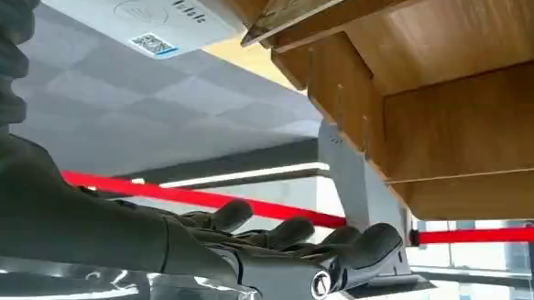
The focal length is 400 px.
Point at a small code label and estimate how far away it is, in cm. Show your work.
Location: (146, 41)
Opposite edges: (138, 37), (169, 53)
Apparent span = sqrt((169 - 138)^2 + (53 - 37)^2) = 35 px
Real span: about 2.4 cm
Distance = focal length * real span / apparent span = 400 * 2.4 / 35 = 27.4 cm
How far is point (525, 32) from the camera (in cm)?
17.5
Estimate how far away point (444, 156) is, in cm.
20.1
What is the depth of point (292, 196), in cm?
338.5
